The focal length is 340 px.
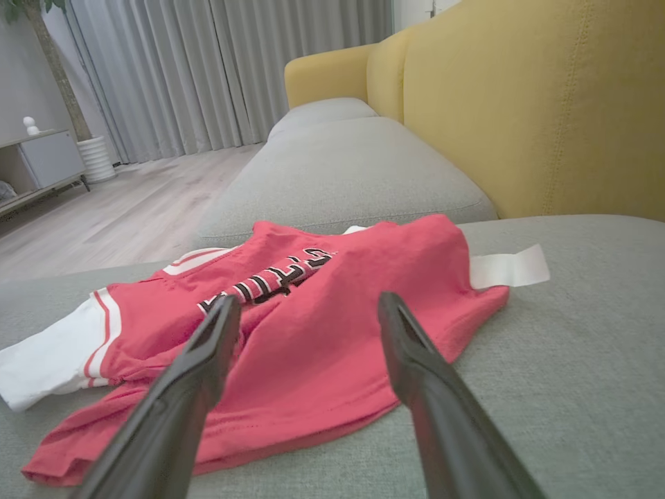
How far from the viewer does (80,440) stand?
17.7cm

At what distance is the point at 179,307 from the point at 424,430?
0.254 meters

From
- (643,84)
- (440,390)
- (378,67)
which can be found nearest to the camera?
(440,390)

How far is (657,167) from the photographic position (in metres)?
0.492

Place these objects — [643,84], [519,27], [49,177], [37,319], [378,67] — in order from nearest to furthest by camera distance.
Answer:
[37,319], [643,84], [519,27], [378,67], [49,177]

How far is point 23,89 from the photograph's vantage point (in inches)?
96.63

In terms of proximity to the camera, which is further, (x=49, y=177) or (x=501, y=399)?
(x=49, y=177)

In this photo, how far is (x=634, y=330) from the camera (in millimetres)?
231

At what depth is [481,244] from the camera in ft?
1.189

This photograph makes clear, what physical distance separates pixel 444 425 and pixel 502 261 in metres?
0.229

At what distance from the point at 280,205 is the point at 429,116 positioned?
667mm

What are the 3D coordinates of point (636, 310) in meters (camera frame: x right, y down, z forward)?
(0.215, 0.043, 0.249)

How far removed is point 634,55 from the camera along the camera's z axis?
1.432 feet

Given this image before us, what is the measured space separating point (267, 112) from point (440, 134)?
2.827m

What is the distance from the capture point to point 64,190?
2770 millimetres

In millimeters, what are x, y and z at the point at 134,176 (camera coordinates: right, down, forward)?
(-1751, -649, 2932)

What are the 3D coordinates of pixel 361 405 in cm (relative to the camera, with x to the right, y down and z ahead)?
(1.6, 8.8, 18.7)

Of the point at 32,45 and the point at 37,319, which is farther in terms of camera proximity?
the point at 32,45

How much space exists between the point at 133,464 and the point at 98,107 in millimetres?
4271

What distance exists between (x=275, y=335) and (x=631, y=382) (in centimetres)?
20.7

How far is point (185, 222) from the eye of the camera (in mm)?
1681

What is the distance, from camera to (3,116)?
7.420ft

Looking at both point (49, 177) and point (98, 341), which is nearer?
point (98, 341)
